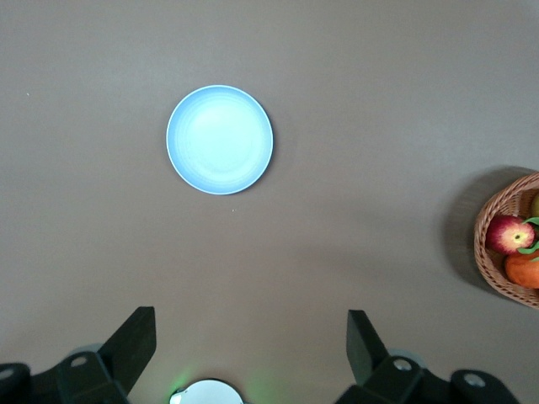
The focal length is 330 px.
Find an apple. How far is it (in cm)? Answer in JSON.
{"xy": [509, 235], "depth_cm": 55.8}
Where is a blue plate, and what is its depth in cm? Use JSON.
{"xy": [220, 136], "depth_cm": 61.4}
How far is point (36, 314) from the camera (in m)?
0.706
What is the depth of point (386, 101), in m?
0.596
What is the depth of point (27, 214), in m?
0.665
